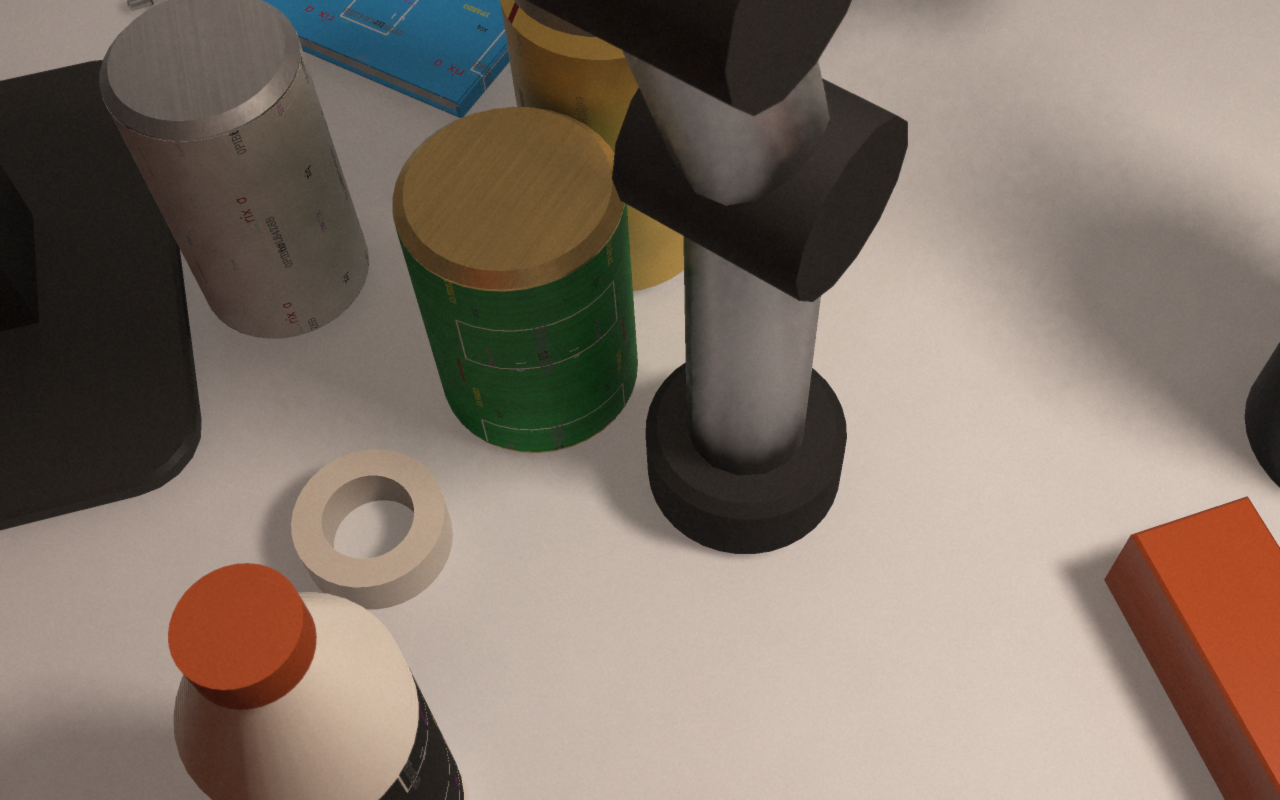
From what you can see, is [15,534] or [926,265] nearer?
[15,534]

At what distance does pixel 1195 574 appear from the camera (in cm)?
44.7

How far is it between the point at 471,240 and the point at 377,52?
21.8 cm

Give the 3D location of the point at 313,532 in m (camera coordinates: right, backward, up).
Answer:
(-0.112, -0.487, -0.045)

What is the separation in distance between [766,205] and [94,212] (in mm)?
344

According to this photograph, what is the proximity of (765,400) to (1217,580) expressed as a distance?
15.4 centimetres

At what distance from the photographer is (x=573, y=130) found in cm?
45.7

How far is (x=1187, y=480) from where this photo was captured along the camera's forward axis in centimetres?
50.6

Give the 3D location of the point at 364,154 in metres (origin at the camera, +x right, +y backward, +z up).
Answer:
(-0.116, -0.600, 0.104)

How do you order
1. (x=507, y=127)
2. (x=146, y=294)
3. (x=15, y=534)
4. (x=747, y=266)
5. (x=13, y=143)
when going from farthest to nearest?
(x=13, y=143), (x=146, y=294), (x=15, y=534), (x=507, y=127), (x=747, y=266)

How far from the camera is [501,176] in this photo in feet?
1.47

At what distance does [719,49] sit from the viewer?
24.8cm

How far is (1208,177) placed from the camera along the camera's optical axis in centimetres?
57.7

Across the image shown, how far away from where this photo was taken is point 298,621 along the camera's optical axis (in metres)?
0.32

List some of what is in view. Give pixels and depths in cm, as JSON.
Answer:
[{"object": "bottle", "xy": [298, 697], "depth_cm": 32.6}]

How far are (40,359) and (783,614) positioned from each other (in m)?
0.30

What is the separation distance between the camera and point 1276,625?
0.44m

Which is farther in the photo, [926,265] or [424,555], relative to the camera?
[926,265]
